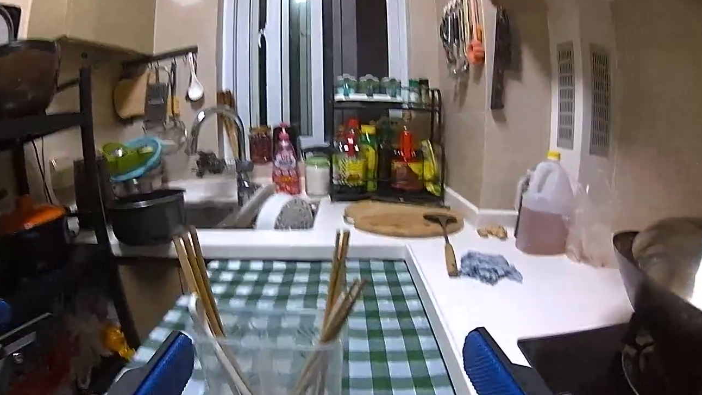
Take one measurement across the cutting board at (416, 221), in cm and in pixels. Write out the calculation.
Physical size ~ 33.6 cm
Opposite edges: (344, 214), (462, 226)
Size in pixels = sqrt((462 - 344)**2 + (226 - 214)**2) = 119 px
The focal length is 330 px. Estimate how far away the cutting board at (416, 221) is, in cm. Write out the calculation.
Distance = focal length * physical size / size in pixels = 330 * 33.6 / 119 = 93.2 cm
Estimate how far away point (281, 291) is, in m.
0.670
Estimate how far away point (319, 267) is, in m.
0.774
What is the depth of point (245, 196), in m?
1.185
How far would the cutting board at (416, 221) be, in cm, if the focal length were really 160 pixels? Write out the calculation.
Distance = focal length * physical size / size in pixels = 160 * 33.6 / 119 = 45.2 cm
